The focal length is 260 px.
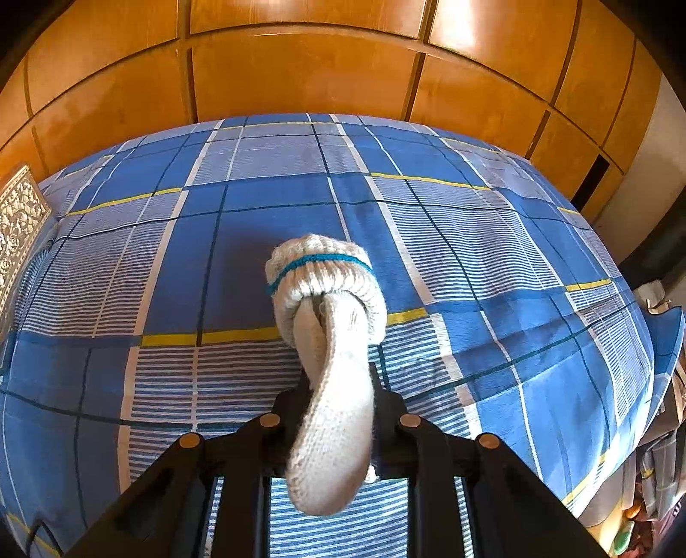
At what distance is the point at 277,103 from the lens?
34.1 cm

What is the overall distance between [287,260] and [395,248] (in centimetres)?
9.6

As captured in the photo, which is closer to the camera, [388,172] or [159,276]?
[159,276]

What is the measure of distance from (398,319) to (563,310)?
168mm

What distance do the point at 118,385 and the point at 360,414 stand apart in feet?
0.412

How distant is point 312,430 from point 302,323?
1.62 inches

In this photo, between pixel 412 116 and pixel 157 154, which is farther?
pixel 412 116

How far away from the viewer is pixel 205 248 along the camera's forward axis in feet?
0.528

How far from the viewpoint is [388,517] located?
0.271 ft

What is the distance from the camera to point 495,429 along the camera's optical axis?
4.27 inches

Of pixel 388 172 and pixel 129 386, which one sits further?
pixel 388 172

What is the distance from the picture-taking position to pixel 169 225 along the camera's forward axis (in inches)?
6.71

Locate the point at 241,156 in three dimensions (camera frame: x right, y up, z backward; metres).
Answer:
(-0.103, 0.153, -0.238)

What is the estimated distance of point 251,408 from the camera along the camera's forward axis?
106 millimetres

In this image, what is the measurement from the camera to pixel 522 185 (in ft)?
1.017

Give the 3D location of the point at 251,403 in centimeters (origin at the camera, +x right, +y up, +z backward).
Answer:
(-3.9, -4.7, -10.8)

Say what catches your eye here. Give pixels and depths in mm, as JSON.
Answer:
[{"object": "floppy sock", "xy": [329, 386], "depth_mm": 72}]

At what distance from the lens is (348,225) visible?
7.48 inches
